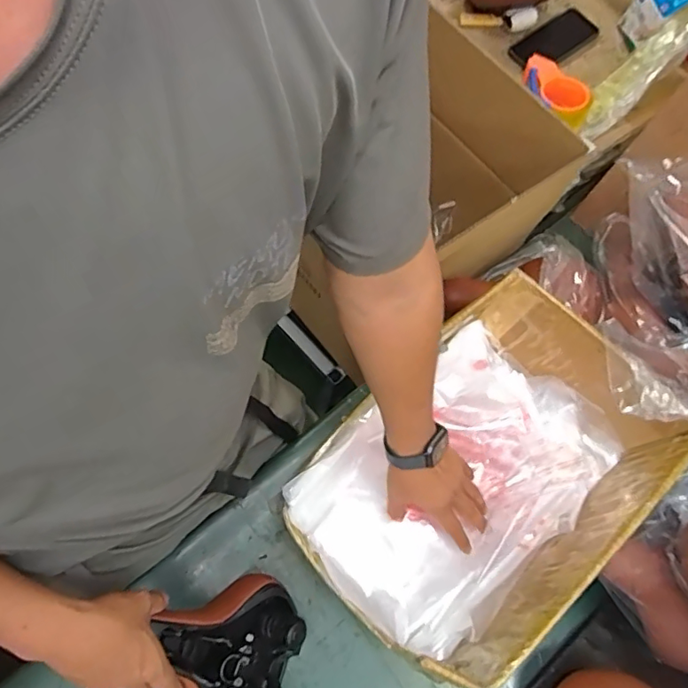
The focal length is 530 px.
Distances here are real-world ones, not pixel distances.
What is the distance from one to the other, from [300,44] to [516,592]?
63.7cm

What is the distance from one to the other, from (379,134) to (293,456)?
0.545m

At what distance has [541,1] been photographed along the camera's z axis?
1.019 metres

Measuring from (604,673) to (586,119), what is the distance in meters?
0.831

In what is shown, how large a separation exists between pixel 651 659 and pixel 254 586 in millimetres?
534

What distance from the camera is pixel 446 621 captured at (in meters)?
0.642

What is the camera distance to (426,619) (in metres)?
0.629

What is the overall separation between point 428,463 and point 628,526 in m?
0.215

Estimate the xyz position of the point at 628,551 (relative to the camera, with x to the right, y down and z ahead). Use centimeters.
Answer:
(30.3, 22.6, 57.6)

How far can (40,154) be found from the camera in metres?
0.170

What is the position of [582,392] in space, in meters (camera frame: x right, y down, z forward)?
(0.319, 0.069, 0.737)

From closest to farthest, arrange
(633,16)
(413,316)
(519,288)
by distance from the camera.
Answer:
(413,316) → (519,288) → (633,16)

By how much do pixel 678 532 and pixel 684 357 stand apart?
220 mm

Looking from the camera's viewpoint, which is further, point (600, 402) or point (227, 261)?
point (600, 402)

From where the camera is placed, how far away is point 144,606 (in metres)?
0.459

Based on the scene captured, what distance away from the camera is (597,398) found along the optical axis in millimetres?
729

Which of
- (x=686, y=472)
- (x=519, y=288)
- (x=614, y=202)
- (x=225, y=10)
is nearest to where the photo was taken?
(x=225, y=10)

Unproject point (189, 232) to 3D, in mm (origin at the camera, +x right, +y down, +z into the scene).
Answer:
(-66, -47, 223)

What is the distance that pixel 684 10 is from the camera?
0.977 meters

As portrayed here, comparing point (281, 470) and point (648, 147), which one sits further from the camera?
point (648, 147)

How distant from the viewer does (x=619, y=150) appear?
980 mm

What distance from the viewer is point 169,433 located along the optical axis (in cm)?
33.6
